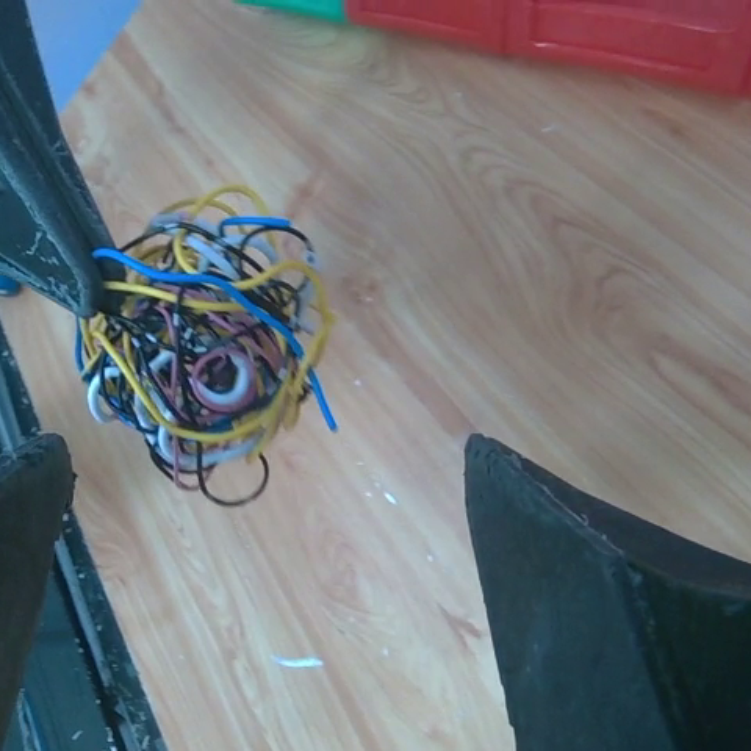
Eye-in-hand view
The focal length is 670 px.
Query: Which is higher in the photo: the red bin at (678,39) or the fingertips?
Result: The red bin at (678,39).
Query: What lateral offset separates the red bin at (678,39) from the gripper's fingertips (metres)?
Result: 0.179 metres right.
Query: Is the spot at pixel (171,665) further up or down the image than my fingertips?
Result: Down.
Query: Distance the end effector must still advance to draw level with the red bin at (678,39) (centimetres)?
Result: 22.2 centimetres.
